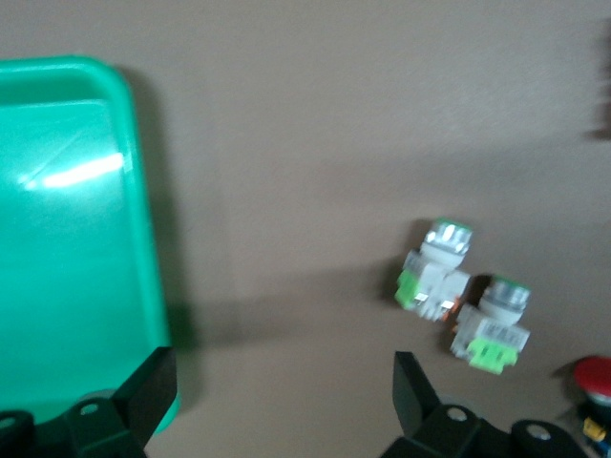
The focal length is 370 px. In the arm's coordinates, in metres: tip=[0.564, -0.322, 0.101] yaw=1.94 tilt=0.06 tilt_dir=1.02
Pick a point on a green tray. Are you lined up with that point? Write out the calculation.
Green tray: pixel (83, 315)
Going straight down, the gripper lands at: (289, 299)
Gap right in the image ≈ -0.148 m
Gap up in the image ≈ -0.007 m
Image right, in the arm's axes = (cos(yaw), sin(yaw)) = (cos(1.94), sin(1.94)) = (-0.361, 0.933)
Image up, in the arm's axes = (-sin(yaw), cos(yaw)) = (-0.933, -0.361)
Move = gap right × image right + gap up × image up = -0.148 × (-0.361, 0.933) + (-0.007) × (-0.933, -0.361) = (0.060, -0.136) m
Goal = tip + move = (0.564, -0.322) + (0.060, -0.136) = (0.624, -0.458) m
Length of the move = √(0.060² + (-0.136)²) = 0.149 m
Lined up (within 0.02 m)? 0.149 ≥ 0.02, so no
